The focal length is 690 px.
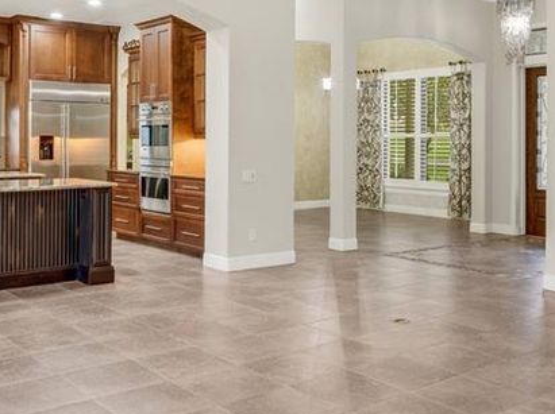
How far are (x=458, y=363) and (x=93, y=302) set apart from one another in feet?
10.1

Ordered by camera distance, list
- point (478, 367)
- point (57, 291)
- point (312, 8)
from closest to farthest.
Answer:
1. point (478, 367)
2. point (57, 291)
3. point (312, 8)

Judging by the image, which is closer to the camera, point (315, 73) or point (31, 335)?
point (31, 335)

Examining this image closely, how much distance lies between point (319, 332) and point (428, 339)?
0.76 metres

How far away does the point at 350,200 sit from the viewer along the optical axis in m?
8.56

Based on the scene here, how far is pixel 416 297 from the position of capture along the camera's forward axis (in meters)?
6.20

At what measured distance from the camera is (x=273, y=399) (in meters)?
3.79

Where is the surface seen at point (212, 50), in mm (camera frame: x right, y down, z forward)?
(-693, -1671, 7184)

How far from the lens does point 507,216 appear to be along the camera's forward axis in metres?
10.2

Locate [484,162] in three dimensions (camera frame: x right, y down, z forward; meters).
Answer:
(2.99, -0.67, 10.11)

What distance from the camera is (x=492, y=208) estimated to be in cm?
1027

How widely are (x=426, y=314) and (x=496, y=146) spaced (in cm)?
527

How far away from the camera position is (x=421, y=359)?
4.49 metres

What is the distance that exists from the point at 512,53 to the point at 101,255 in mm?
5175

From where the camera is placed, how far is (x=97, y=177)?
1087cm

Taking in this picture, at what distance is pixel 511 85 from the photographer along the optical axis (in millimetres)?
9973

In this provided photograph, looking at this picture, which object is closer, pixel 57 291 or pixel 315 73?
pixel 57 291

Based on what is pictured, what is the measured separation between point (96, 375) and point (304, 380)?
3.96 ft

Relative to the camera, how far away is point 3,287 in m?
6.39

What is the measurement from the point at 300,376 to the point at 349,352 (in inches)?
22.6

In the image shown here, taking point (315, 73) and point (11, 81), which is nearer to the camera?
point (11, 81)

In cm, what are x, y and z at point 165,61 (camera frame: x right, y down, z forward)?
(-143, -186, 859)

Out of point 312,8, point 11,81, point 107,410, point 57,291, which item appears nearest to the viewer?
point 107,410
